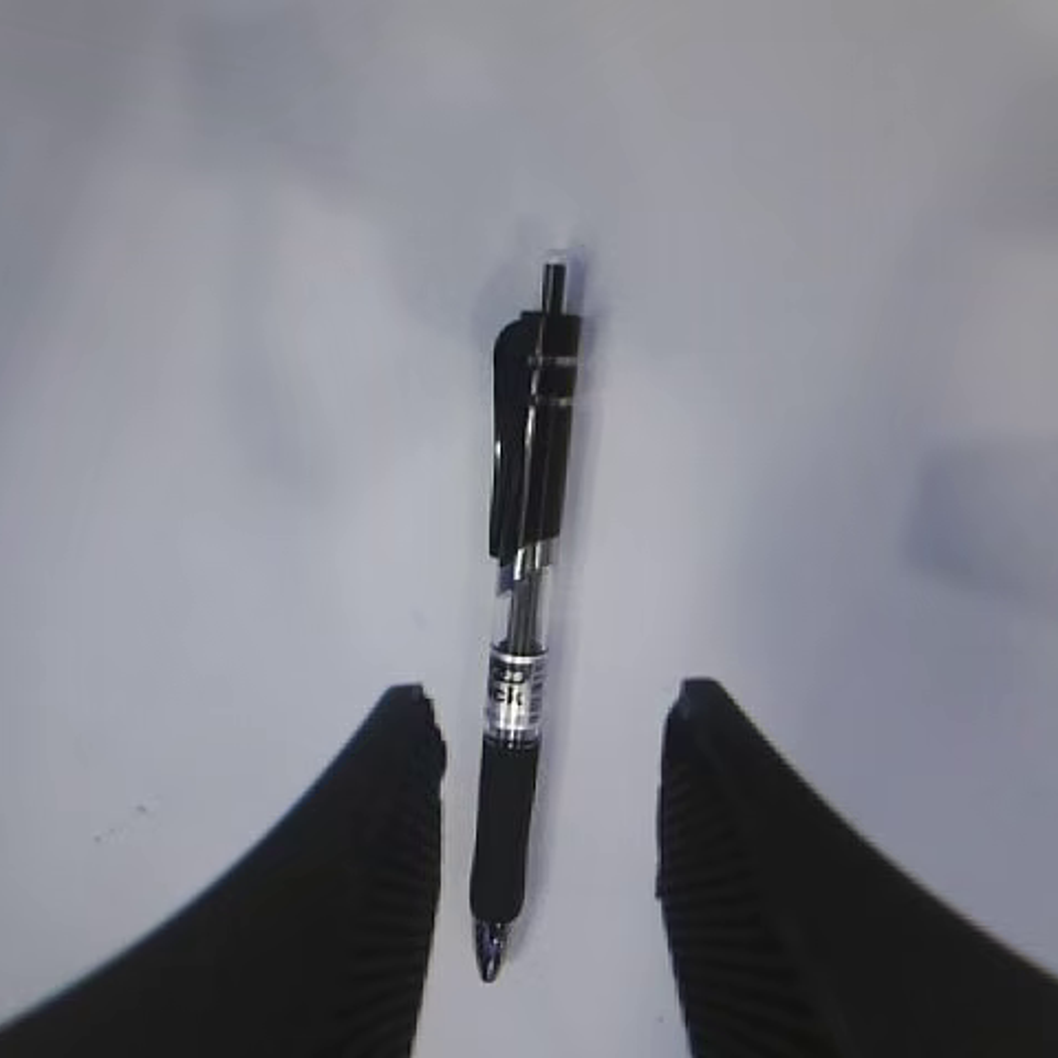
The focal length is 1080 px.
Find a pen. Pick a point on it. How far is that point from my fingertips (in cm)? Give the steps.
Where the fingertips would meet: pixel (542, 713), depth ≈ 12.1 cm
Pen: pixel (536, 351), depth ≈ 19.9 cm
Ahead = object depth − fingertip depth = 19.9 − 12.1 = 7.8 cm
Right of the fingertips ≈ -0.2 cm
Down from the fingertips ≈ -5.0 cm
Total distance = √(ahead² + right² + down²) = √(7.8² + (-0.2)² + (-5.0)²) = 9.3 cm
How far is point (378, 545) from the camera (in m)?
0.223
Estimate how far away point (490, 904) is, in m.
0.220
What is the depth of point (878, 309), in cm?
19.6
